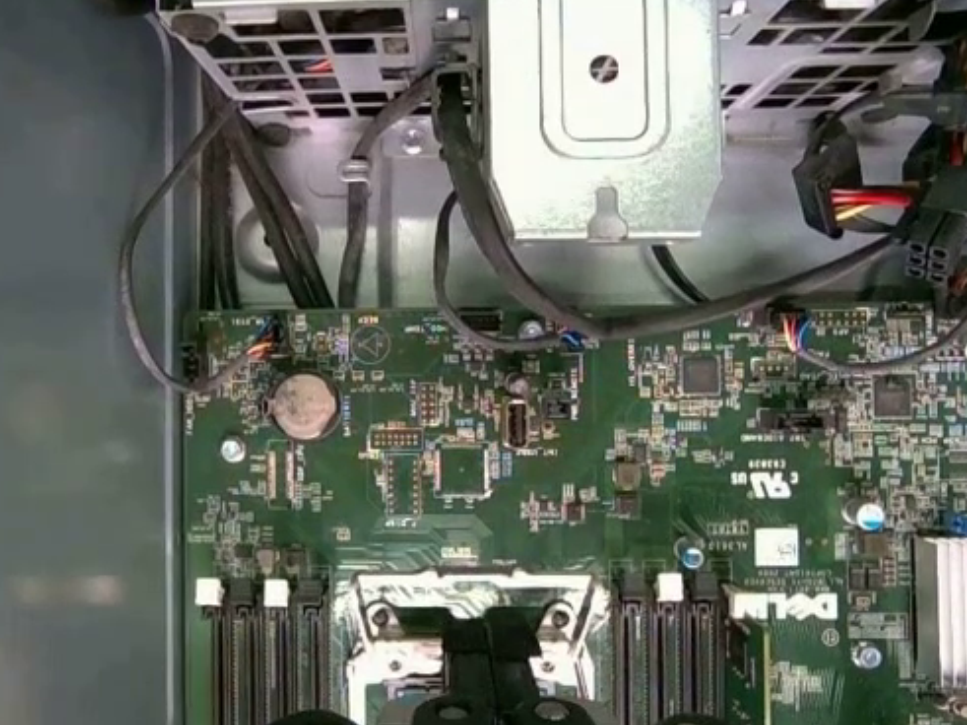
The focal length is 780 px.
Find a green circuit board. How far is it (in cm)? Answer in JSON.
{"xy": [595, 461], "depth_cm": 24.1}
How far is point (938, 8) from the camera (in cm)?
17.3
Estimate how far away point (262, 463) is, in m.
0.25
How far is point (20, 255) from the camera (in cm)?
16.0
